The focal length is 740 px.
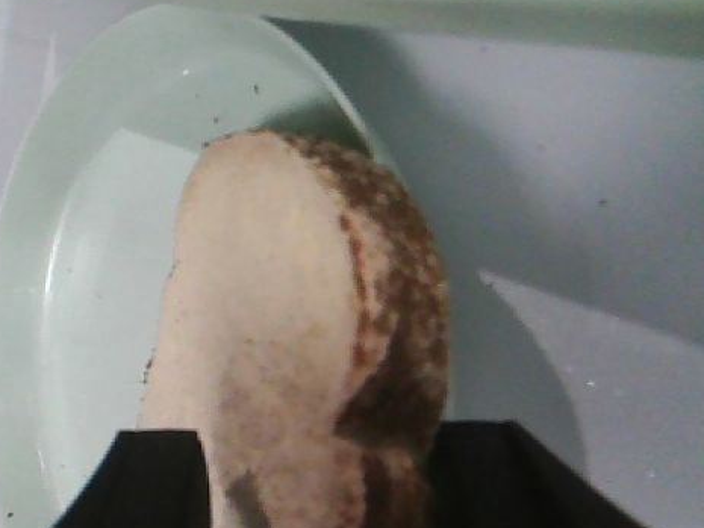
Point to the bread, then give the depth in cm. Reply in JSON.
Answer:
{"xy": [274, 371], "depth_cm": 12.2}

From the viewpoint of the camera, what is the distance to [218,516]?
13.2cm

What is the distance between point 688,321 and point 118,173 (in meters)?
0.166

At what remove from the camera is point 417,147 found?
160 mm

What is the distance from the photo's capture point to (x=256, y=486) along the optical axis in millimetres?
123

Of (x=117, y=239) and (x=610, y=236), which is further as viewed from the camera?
(x=117, y=239)

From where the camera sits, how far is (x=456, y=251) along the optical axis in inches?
6.02

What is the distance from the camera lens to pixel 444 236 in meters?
0.155

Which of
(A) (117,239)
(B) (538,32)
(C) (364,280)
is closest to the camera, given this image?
(B) (538,32)

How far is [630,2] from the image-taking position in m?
0.075

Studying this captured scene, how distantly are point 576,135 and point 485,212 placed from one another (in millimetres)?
22

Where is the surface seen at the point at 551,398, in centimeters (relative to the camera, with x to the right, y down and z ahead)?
(3.6, 2.5, 13.9)

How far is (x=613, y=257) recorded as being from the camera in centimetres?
13.3

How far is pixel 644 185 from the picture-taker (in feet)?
0.428

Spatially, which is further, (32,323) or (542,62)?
(32,323)

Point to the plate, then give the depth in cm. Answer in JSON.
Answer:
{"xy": [77, 279], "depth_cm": 24.2}

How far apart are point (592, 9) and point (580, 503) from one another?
0.177 ft

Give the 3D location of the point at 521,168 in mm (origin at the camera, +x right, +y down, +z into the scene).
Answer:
(32, -18, 145)

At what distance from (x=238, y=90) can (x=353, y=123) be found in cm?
4.8
